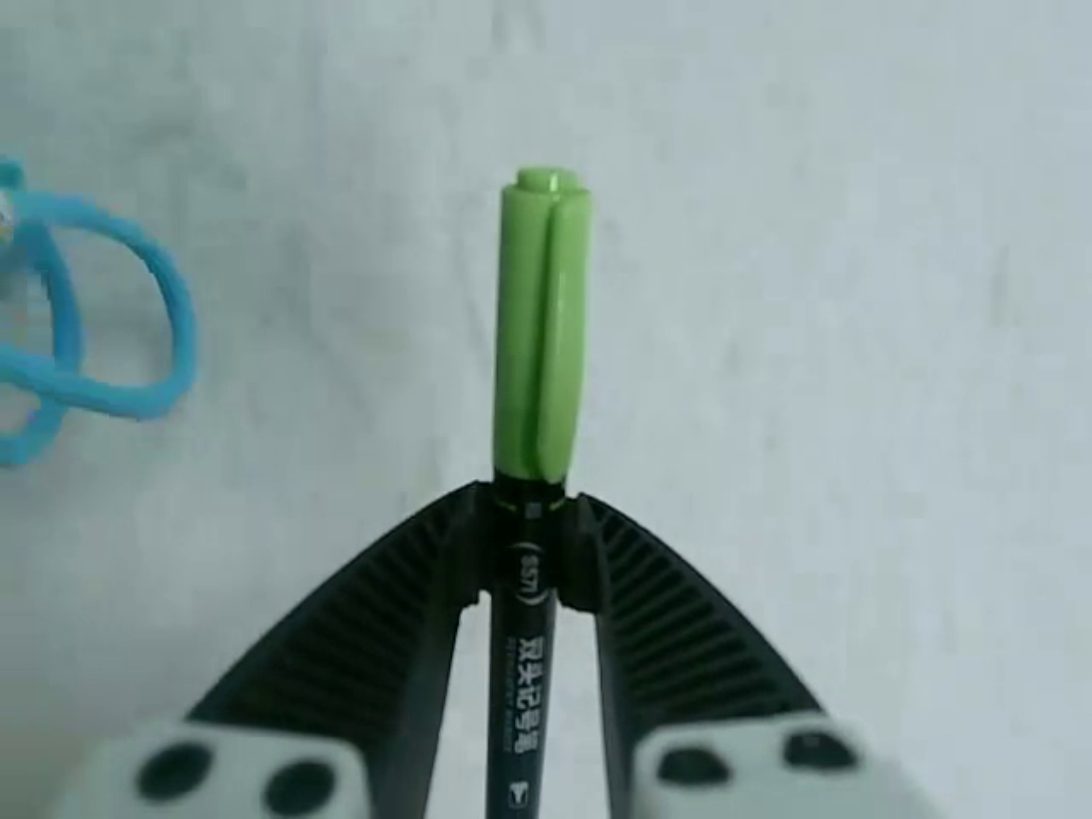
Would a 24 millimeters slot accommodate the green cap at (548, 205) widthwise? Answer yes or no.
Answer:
yes
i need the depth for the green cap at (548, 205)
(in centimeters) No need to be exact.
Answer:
11
